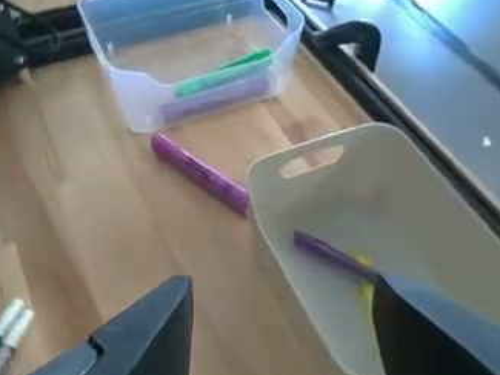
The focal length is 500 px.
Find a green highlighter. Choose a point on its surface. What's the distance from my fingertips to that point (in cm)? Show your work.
Where the fingertips would meet: pixel (290, 292), depth ≈ 10.9 cm
Green highlighter: pixel (251, 63), depth ≈ 48.4 cm
Forward = object depth - fingertip depth = 48.4 - 10.9 = 37.5 cm
Right of the fingertips ≈ -0.1 cm
Down from the fingertips ≈ -15.8 cm
Total distance = √(forward² + right² + down²) = √(37.5² + (-0.1)² + (-15.8)²) = 40.7 cm
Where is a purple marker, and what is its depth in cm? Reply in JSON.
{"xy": [223, 189], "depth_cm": 44.0}
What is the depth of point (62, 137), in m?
0.48
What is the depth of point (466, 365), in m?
0.07
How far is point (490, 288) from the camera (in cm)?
34.9
